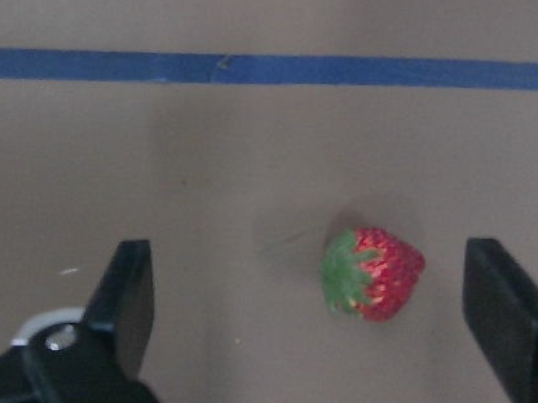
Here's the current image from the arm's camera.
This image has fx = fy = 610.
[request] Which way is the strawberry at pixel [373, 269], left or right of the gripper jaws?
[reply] Right
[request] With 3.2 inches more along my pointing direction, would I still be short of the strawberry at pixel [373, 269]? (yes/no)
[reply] No
